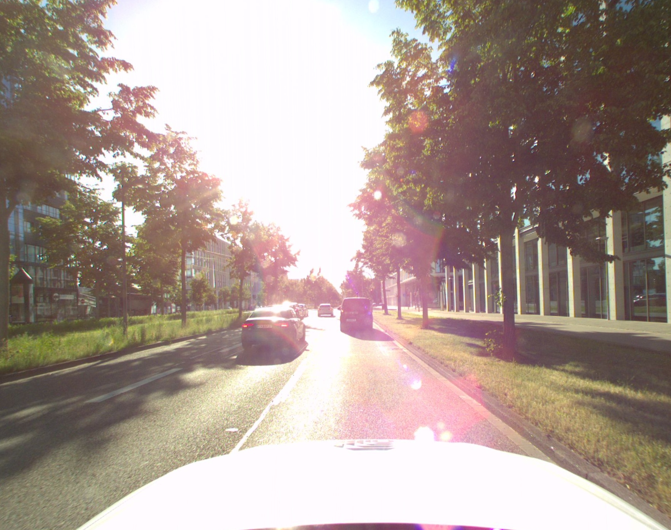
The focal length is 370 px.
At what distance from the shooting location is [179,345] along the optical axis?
44.1ft

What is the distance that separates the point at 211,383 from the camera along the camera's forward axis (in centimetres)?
683

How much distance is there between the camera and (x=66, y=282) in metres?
29.2

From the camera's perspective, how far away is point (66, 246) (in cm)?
2807

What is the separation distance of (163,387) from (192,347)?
20.7 ft

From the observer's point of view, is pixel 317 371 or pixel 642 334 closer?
pixel 317 371

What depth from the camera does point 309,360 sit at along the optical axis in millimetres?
9113

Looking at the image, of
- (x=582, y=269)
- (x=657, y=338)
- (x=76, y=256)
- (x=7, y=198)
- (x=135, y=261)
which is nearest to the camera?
(x=7, y=198)

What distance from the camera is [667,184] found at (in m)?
6.40

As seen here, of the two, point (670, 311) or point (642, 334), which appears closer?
point (642, 334)

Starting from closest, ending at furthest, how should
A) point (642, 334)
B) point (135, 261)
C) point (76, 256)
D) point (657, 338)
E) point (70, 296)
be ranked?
point (657, 338) → point (642, 334) → point (76, 256) → point (135, 261) → point (70, 296)

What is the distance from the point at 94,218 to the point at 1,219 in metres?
21.2

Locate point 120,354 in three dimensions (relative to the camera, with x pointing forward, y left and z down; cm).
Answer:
(1149, 653, 273)

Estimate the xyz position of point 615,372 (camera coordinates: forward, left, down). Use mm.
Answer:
(6334, -5191, 1968)

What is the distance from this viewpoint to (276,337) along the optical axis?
1115 cm

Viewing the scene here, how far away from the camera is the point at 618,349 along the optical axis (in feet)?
28.7

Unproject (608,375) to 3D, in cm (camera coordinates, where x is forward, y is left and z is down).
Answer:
(599, -479, 190)

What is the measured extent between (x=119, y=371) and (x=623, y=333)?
16010 millimetres

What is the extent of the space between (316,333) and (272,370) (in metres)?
9.58

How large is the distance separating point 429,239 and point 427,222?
1.17m

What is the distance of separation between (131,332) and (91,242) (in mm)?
17591

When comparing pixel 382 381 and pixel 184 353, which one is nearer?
pixel 382 381

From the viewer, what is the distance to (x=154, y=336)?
14.9 meters
